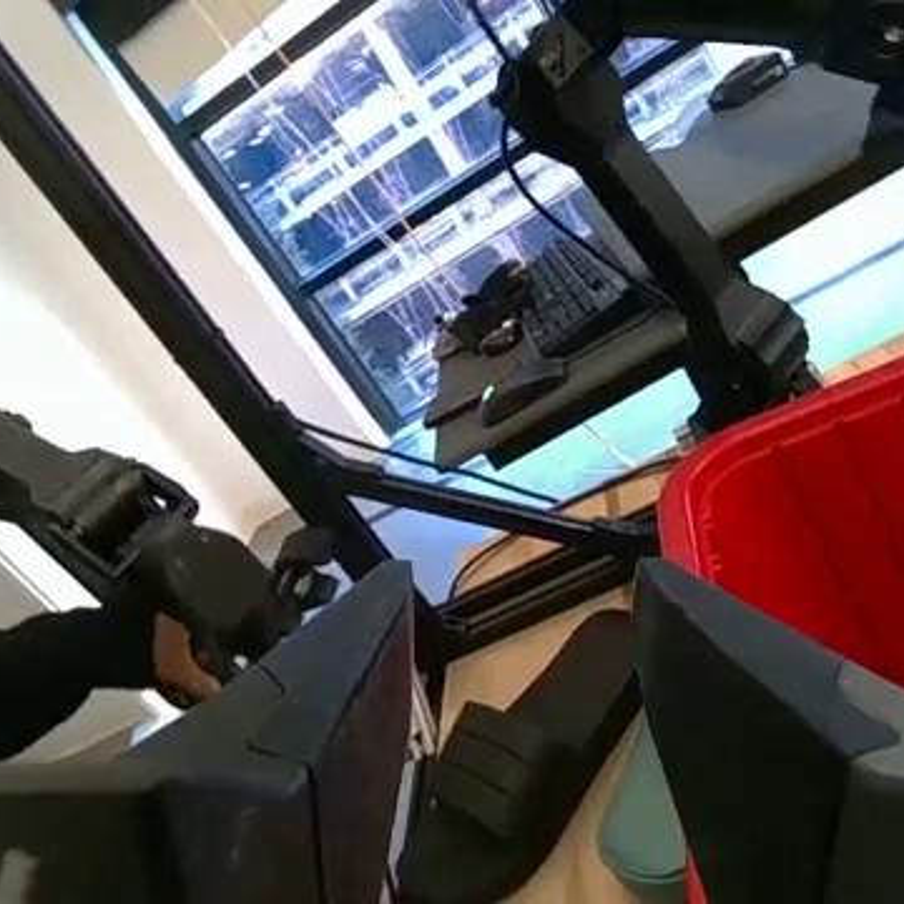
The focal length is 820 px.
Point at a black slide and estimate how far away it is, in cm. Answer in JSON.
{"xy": [523, 757], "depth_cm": 54.9}
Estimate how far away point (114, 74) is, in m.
3.294
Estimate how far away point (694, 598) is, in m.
0.091
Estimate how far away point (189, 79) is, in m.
3.340
